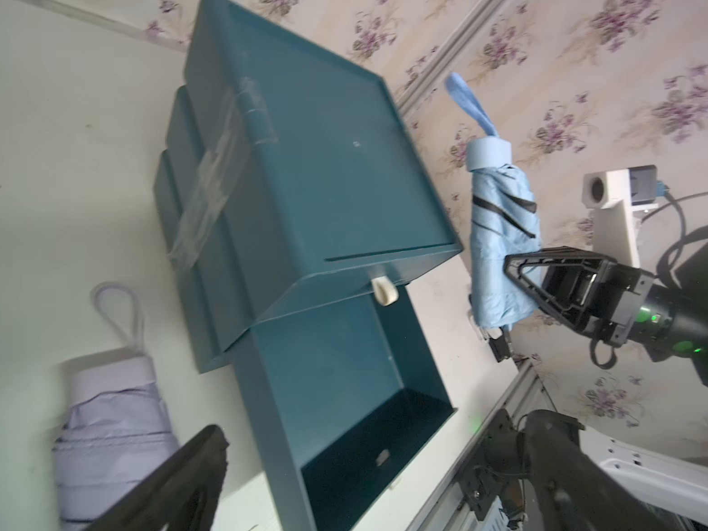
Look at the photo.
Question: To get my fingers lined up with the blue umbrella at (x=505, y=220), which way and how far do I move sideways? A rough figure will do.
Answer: 11 cm right

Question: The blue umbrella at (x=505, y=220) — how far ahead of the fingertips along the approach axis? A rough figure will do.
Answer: about 19 cm

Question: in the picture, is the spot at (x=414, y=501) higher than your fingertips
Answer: no

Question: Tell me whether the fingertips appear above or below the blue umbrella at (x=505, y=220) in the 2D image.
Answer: below

